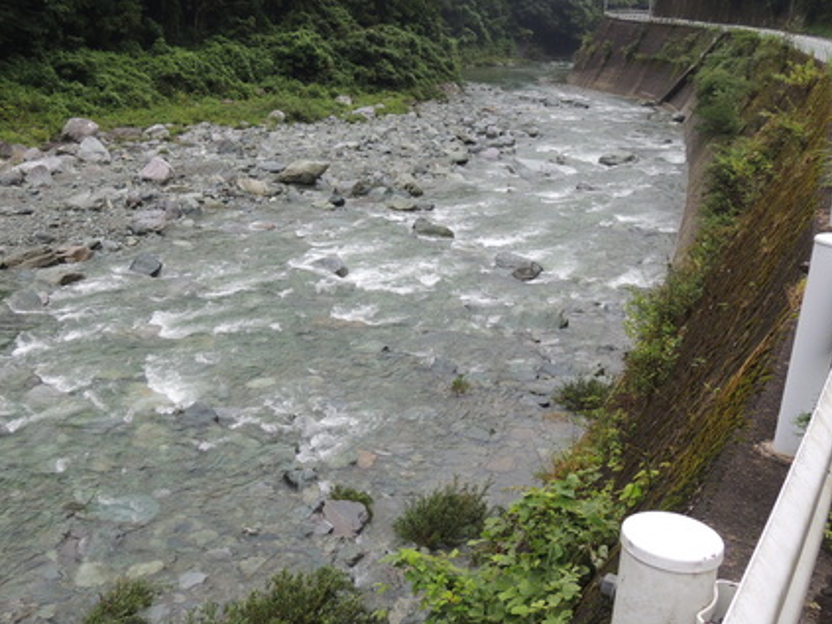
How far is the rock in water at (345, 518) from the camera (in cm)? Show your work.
Edge pixels: (322, 516), (369, 516)
Physical size ≈ 37.2 cm
Apparent size = 369 - 322 = 47 px
Focal length ≈ 760 px
Distance = focal length × physical size / apparent size = 760 × 37.2 / 47 = 601.5 cm
